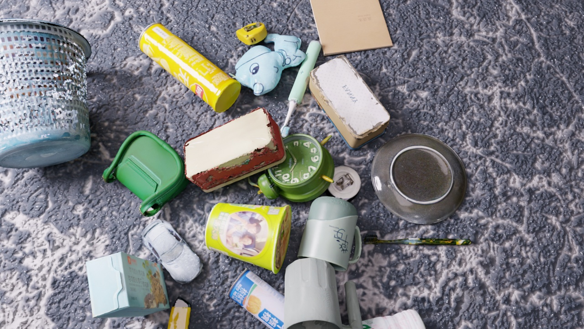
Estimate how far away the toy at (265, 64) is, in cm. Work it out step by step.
Edges: (243, 85), (295, 36)
Real size parallel to the image plane ≈ 14.3 cm
Size in pixels = √((295 − 243)² + (85 − 36)²) = 71 px
Focal length ≈ 420 px
Distance from the camera = focal length × real size ÷ size in pixels = 420 × 14.3 ÷ 71 = 84.6 cm
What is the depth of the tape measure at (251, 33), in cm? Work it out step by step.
Edges: (238, 39), (265, 26)
Real size parallel to the image plane ≈ 6.0 cm
Size in pixels = √((265 − 238)² + (39 − 26)²) = 30 px
Distance from the camera = focal length × real size ÷ size in pixels = 420 × 6.0 ÷ 30 = 84.0 cm
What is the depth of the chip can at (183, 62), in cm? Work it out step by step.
Edges: (144, 30), (234, 102)
Real size parallel to the image plane ≈ 22.5 cm
Size in pixels = √((234 − 144)² + (102 − 30)²) = 115 px
Distance from the camera = focal length × real size ÷ size in pixels = 420 × 22.5 ÷ 115 = 82.2 cm
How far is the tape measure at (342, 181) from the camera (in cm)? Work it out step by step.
Edges: (350, 167), (339, 198)
Real size parallel to the image plane ≈ 5.9 cm
Size in pixels = √((350 − 339)² + (198 − 167)²) = 33 px
Distance from the camera = focal length × real size ÷ size in pixels = 420 × 5.9 ÷ 33 = 75.1 cm
